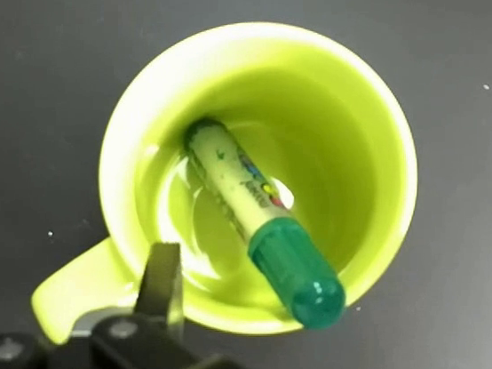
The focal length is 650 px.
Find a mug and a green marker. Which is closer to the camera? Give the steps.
Mug: at (265, 76), depth ~ 20.9 cm
Green marker: at (285, 254), depth ~ 17.0 cm
Compare the depths: 17.0 < 20.9
Answer: green marker
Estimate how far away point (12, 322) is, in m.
0.262
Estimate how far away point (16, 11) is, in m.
0.281
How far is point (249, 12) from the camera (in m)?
0.284
